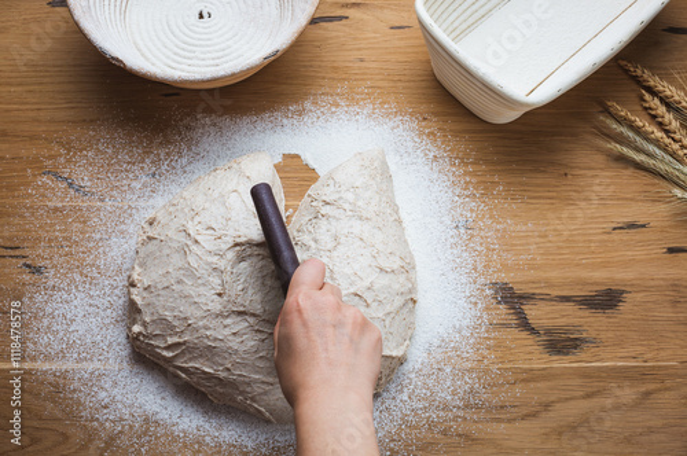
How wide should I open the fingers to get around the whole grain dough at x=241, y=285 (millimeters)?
About 263 mm across.
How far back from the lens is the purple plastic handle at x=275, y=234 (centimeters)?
Looks like 56.0 cm.
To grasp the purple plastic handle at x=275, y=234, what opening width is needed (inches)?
About 0.7 in across.
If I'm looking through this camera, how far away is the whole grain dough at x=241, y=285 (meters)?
Somewhere near 0.598 m.
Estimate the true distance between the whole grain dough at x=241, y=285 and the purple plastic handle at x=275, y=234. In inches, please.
Roughly 2.7 in in a straight line.
